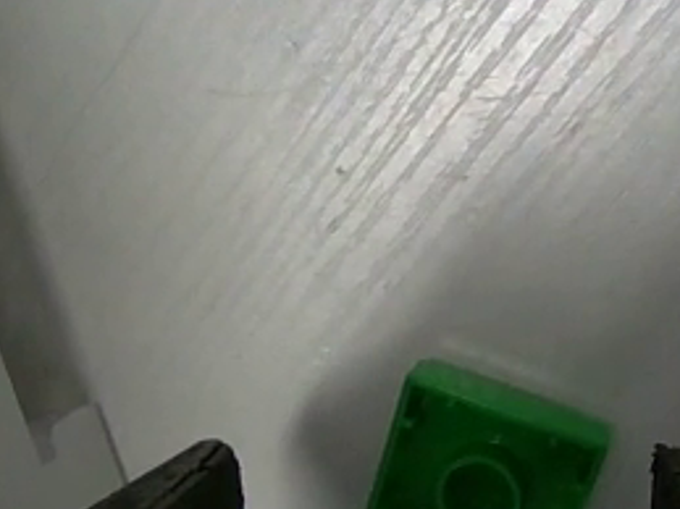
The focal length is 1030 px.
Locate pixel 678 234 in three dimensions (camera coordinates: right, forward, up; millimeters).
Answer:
(50, 148, 3)

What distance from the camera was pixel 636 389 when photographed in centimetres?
15.4

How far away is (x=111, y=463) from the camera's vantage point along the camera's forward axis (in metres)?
0.184

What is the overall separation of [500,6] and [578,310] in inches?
1.82

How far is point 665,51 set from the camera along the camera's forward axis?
14.5cm

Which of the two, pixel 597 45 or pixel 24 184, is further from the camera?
pixel 24 184

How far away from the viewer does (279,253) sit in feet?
0.554

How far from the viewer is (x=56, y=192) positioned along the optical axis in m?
0.180

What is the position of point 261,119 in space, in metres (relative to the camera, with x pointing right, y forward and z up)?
(-0.012, 0.166, 0.021)

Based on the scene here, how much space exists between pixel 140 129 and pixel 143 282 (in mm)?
25

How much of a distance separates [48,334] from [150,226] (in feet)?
0.093

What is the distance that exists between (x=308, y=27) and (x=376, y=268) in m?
0.038

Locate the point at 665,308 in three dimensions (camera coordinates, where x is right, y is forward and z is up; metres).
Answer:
(0.049, 0.150, -0.008)

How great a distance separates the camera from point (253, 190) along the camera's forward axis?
0.553ft

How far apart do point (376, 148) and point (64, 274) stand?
0.195ft

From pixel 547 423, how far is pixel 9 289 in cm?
9.6

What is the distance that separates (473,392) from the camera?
15.3 centimetres

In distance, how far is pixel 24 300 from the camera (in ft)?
0.607

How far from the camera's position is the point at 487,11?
0.152 metres
